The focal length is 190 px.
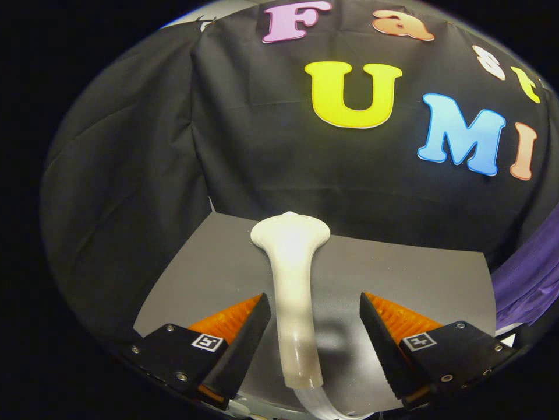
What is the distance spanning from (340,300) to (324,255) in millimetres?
82

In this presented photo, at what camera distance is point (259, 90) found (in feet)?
1.724

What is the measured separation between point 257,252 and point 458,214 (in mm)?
829

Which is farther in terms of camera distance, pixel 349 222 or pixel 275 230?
pixel 349 222

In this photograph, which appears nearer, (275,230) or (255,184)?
(275,230)

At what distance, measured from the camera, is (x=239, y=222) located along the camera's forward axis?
35.9 cm

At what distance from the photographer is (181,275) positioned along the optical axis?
27.0cm

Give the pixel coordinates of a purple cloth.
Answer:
[548,256]

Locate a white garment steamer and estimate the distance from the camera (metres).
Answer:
(293, 280), 0.210 metres

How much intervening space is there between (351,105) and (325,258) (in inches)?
23.00

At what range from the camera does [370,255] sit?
9.92 inches

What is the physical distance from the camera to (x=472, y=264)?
7.11 inches

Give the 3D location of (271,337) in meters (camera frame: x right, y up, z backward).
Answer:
(-0.018, -0.171, -0.179)

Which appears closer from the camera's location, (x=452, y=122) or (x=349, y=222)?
(x=452, y=122)

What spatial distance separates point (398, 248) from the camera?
25.0cm

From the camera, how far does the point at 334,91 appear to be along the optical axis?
0.511m

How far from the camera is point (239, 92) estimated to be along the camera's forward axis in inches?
20.91

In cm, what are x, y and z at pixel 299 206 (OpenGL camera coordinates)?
(8.6, 1.6, -82.2)

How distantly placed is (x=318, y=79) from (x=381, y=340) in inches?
28.73
